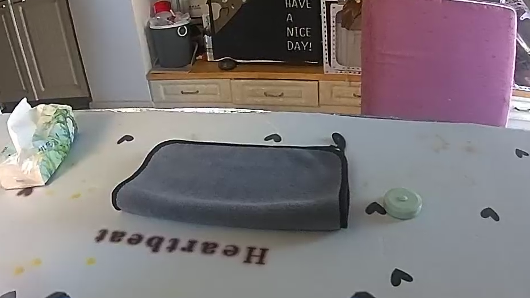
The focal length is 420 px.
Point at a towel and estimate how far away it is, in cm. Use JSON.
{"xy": [234, 187], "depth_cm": 55.5}
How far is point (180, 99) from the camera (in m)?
2.434
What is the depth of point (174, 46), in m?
2.324
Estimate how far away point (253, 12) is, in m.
2.090
